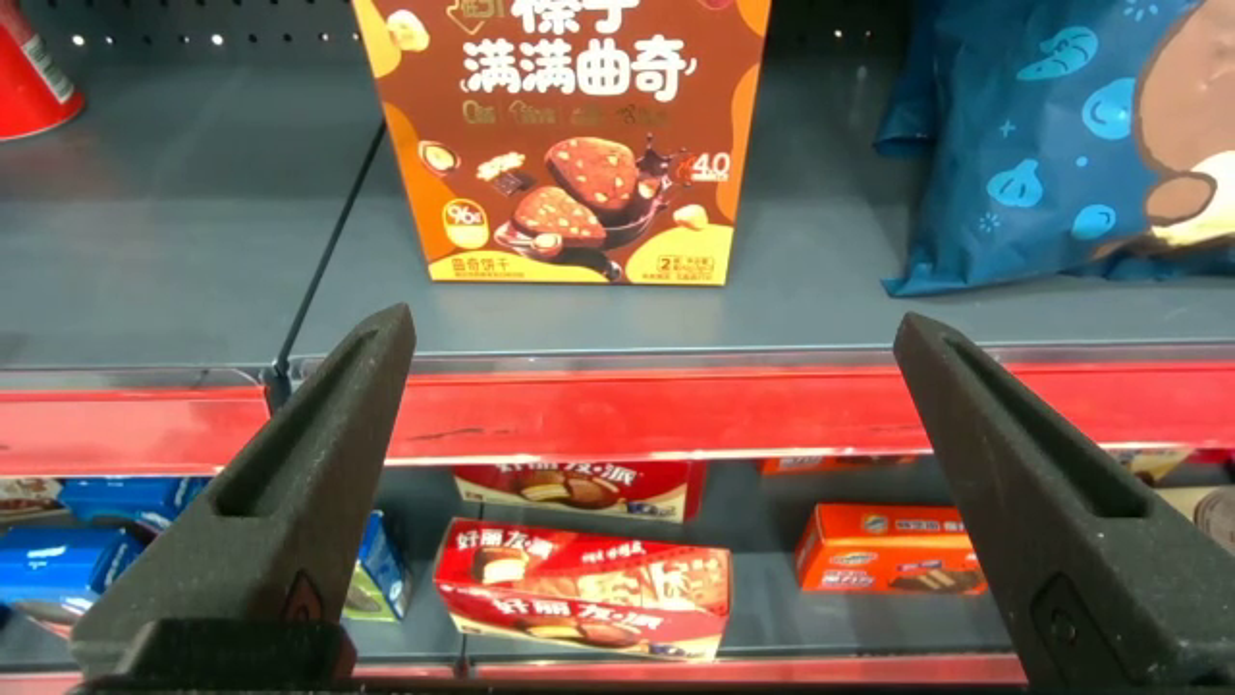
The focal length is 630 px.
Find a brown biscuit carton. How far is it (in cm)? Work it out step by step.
Location: (570, 134)
Edge pixels: (392, 142), (747, 142)
Size in pixels = 747 - 392 = 355 px
Physical size ≈ 13.3 cm
Depth = focal length × physical size / size in pixels = 630 × 13.3 / 355 = 23.6 cm
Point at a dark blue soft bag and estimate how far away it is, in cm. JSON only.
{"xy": [1081, 134], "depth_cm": 23.0}
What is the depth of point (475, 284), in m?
0.291
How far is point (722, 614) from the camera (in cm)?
47.8
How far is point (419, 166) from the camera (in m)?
0.244
